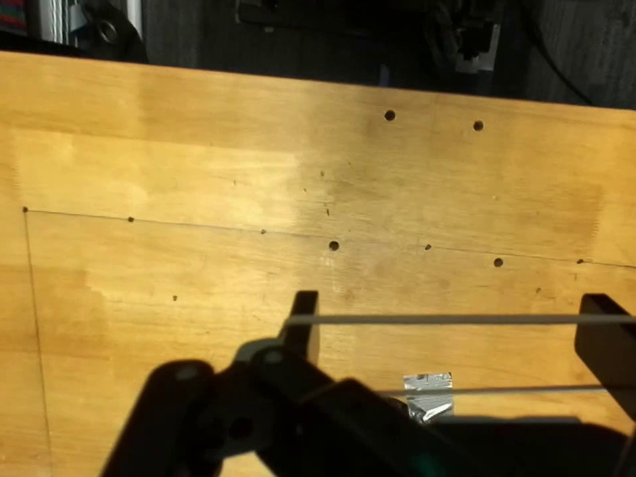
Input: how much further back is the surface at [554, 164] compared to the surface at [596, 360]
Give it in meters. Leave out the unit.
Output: 0.297
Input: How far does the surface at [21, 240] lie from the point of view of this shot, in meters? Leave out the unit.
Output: 0.509
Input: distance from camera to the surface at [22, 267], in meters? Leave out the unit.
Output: 0.516
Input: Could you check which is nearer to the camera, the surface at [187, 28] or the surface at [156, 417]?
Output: surface at [156, 417]
